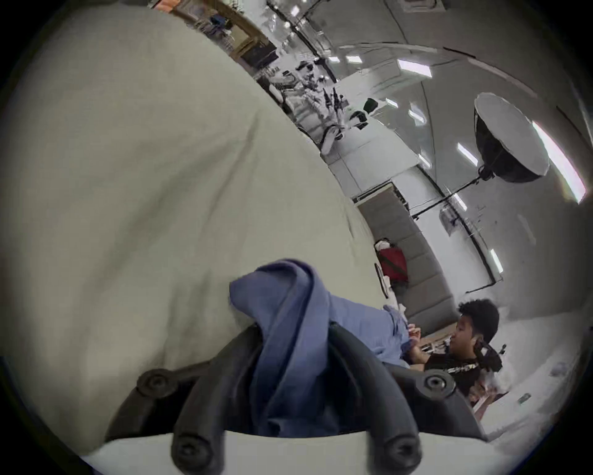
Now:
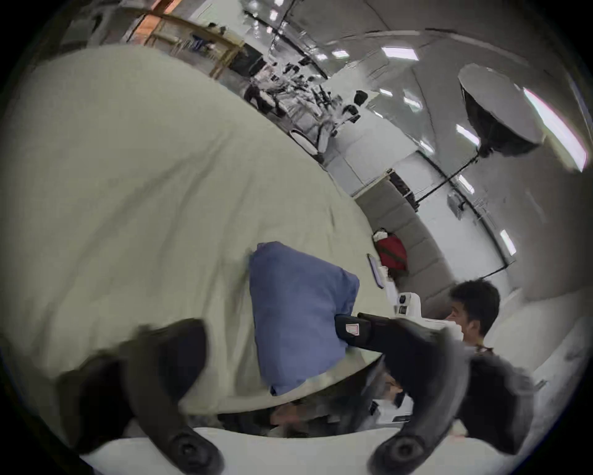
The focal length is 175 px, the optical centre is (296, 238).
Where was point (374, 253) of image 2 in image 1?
[378, 263]
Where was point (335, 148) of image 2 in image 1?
[337, 152]
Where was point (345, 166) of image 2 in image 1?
[345, 171]
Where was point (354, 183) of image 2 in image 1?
[353, 188]
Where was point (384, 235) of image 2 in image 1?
[387, 245]
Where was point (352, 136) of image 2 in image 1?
[356, 142]
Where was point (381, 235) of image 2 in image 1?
[383, 244]
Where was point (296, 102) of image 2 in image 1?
[304, 100]
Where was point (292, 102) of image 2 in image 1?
[298, 100]
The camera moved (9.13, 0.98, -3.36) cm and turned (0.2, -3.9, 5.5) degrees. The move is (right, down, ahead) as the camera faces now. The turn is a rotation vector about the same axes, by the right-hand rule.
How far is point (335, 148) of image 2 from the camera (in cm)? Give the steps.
In image 1: (337, 152)
Lens distortion: too large to triangulate
Estimated depth ≈ 331.7 cm
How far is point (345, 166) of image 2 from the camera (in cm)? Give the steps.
In image 1: (345, 171)
Lens distortion: small
Corrected for the turn = (345, 171) rotated by (-0.2, 3.9, -5.5) degrees = (351, 165)
Parallax in x = 351 − 345 = 6 px, too small to triangulate
Estimated depth ≈ 307.9 cm
